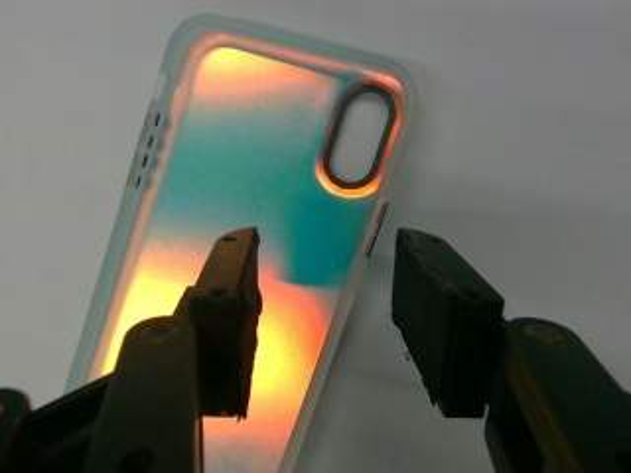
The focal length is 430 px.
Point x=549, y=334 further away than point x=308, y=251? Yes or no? no
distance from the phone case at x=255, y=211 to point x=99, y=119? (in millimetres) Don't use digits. sixty millimetres
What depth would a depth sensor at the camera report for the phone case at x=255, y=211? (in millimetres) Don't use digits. one hundred twenty-nine millimetres
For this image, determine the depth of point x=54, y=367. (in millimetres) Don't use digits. one hundred forty millimetres
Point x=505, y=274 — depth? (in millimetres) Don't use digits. one hundred twenty-one millimetres
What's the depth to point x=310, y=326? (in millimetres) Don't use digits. one hundred twenty-eight millimetres
